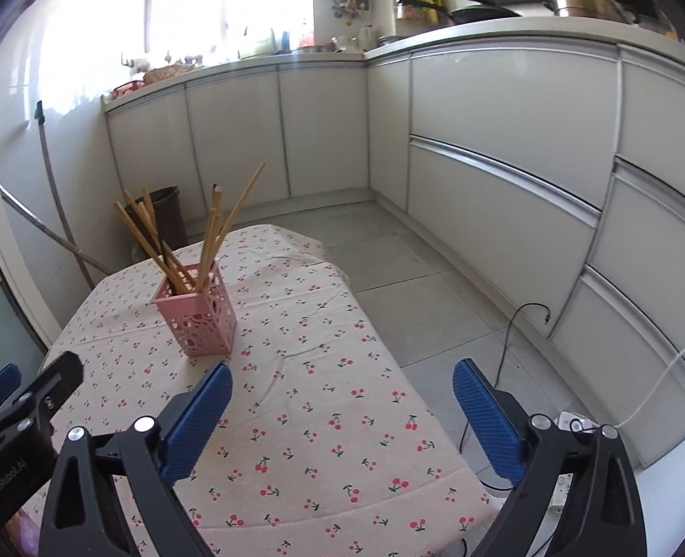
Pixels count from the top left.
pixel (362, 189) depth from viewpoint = 1.390 meters
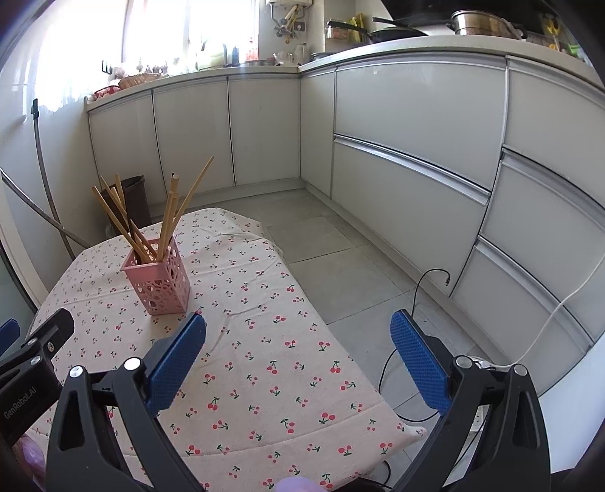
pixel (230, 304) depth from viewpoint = 0.342 meters
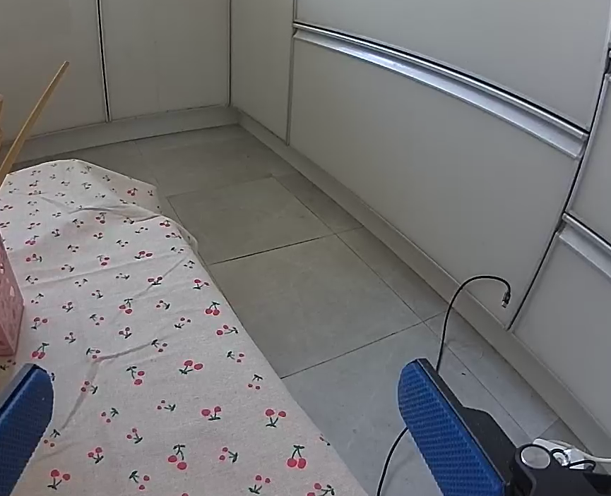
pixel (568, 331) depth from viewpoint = 0.528 meters
